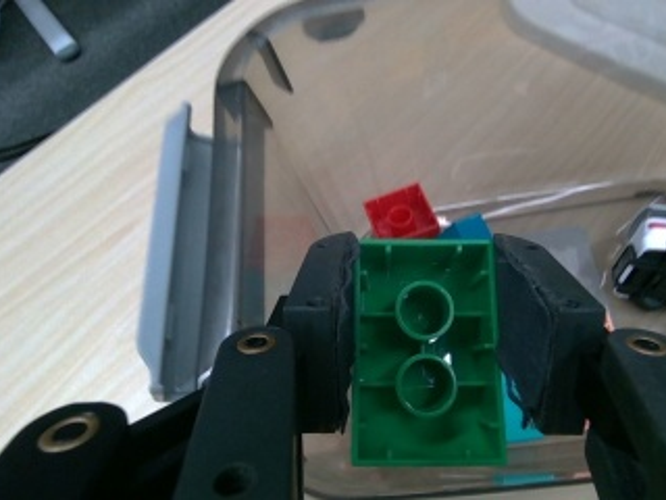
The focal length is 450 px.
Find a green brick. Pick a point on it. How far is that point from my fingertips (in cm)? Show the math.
Where the fingertips would meet: pixel (423, 280), depth ≈ 11.4 cm
Green brick: pixel (425, 388), depth ≈ 9.4 cm
Ahead = object depth - fingertip depth = 9.4 - 11.4 = -2.0 cm
Right of the fingertips ≈ -0.1 cm
Down from the fingertips ≈ 2.1 cm
Straight-line distance = sqrt(ahead^2 + right^2 + down^2) = sqrt((-2.0)^2 + (-0.1)^2 + 2.1^2) = 2.9 cm
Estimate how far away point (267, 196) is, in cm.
14.4
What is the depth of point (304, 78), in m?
0.17
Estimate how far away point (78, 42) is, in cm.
132.9
